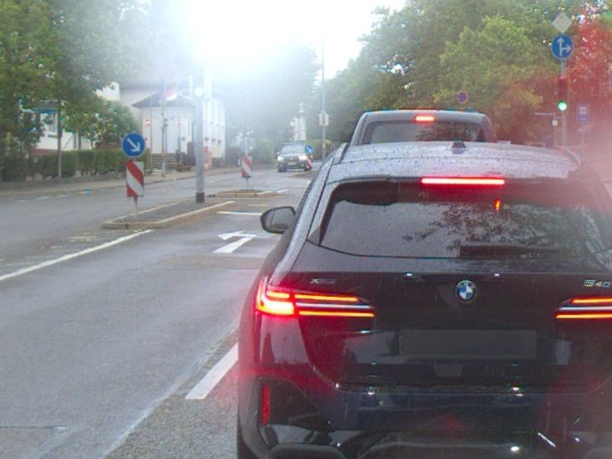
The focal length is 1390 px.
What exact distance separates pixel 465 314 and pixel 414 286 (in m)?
0.22

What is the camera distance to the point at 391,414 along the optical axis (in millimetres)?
5286

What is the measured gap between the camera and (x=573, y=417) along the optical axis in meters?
5.24

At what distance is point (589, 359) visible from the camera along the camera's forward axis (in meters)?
5.22

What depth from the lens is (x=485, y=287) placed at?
5.25m

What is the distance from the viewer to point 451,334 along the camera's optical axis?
5.24 meters

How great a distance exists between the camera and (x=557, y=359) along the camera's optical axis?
5209mm

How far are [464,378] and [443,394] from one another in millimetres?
100

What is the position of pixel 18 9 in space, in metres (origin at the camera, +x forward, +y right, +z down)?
(55.80, -11.23, -8.25)

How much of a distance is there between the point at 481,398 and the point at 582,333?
1.49 feet

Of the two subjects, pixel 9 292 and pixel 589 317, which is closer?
pixel 589 317

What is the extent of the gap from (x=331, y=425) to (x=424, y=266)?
67 cm

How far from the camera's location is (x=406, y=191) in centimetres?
531

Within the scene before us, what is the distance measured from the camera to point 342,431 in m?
5.29

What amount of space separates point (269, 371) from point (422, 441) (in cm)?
64

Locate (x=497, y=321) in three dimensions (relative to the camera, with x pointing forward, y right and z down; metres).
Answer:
(5.26, 0.73, 0.33)

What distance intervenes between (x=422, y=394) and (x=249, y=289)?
2.52 feet

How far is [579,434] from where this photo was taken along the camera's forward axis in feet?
17.4

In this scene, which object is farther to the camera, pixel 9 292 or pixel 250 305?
pixel 9 292

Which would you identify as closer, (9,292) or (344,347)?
(344,347)

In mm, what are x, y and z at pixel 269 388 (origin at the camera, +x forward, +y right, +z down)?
(5215, -129, 557)
